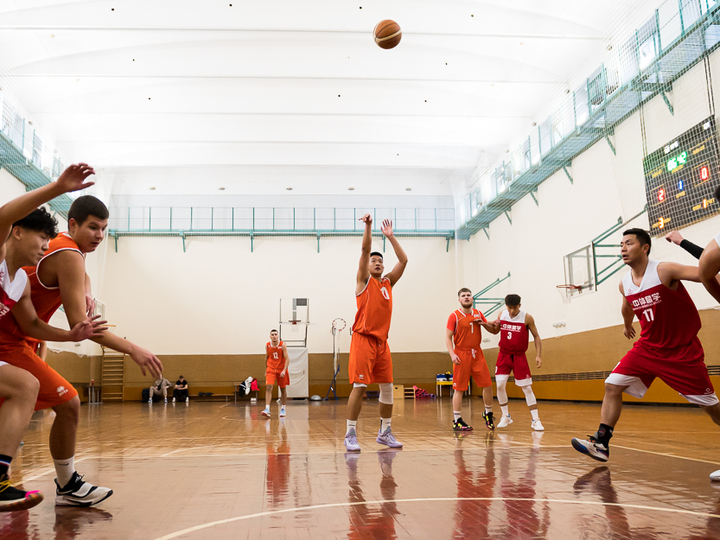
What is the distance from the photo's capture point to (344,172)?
2712 cm

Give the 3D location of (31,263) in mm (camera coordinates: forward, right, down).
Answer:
(3222, -1655, -35)

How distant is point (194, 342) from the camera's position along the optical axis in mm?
25515

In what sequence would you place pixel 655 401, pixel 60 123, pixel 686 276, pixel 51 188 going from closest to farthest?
1. pixel 51 188
2. pixel 686 276
3. pixel 655 401
4. pixel 60 123

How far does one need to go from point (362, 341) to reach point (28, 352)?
337 cm

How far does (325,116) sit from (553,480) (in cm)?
1893

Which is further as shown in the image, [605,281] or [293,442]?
[605,281]

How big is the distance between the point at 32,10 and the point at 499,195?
14.7 m

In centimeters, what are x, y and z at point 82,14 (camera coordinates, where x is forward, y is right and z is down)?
(1610, -698, -644)

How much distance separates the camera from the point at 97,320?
10.7 ft

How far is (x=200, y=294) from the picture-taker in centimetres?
2596

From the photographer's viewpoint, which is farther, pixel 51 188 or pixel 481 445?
pixel 481 445

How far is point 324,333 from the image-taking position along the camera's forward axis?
25.9 metres

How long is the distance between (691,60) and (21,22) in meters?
15.5

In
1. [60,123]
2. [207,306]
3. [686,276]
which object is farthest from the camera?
[207,306]

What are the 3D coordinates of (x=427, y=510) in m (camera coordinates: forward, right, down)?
(3.16, 0.33, 1.19)

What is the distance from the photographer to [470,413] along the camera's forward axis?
13297 millimetres

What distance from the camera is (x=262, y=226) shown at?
2688 cm

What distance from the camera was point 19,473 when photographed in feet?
15.3

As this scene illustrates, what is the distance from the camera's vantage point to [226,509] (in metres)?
3.32

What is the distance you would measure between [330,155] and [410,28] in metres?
8.56

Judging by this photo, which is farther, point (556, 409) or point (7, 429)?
point (556, 409)

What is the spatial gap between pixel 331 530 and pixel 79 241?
1.95 meters
